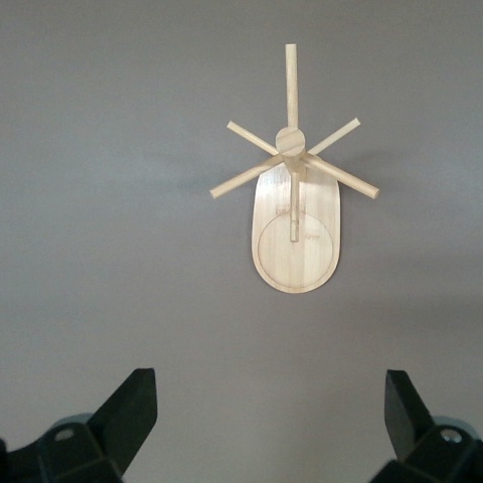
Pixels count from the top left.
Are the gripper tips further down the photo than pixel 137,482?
No.
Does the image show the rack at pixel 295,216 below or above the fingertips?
The rack at pixel 295,216 appears above the fingertips in the image.
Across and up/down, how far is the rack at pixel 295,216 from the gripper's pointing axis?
The gripper should go 1.0 centimeters to the right and 6.9 centimeters up.
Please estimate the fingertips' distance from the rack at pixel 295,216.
My estimate: 42.1 centimeters.
